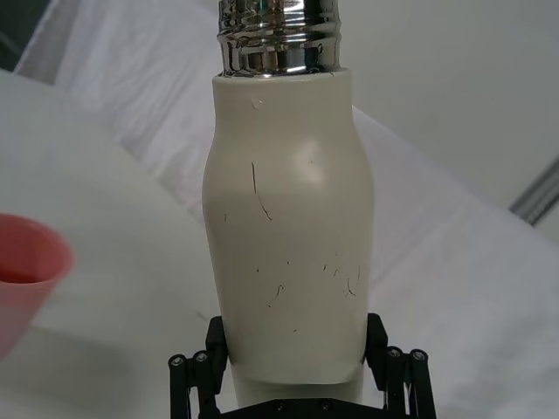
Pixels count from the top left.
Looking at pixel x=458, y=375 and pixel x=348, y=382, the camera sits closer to pixel x=348, y=382.
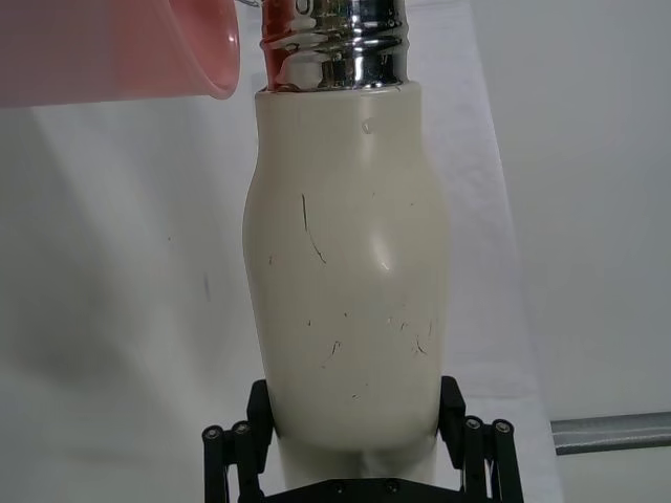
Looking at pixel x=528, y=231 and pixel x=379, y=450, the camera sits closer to pixel x=379, y=450.
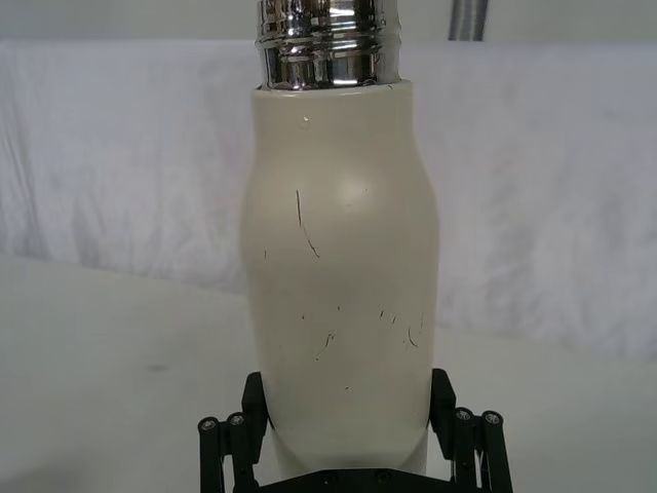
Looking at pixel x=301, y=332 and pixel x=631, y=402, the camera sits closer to pixel x=301, y=332.
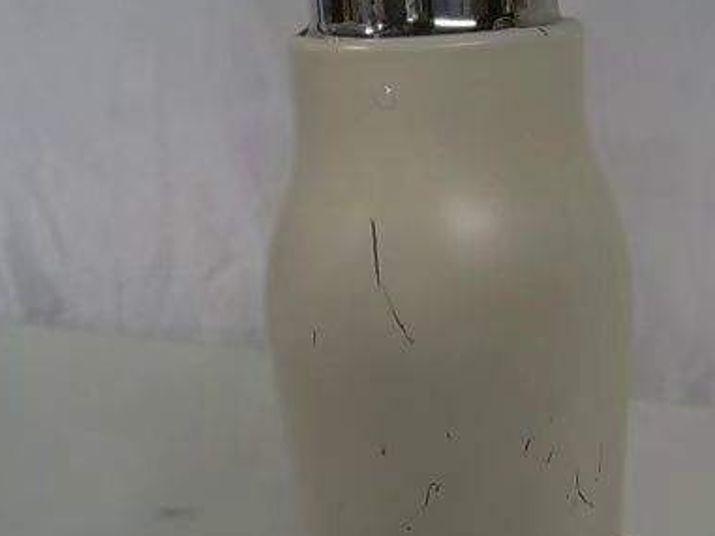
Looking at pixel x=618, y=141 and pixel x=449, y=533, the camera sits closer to pixel x=449, y=533.
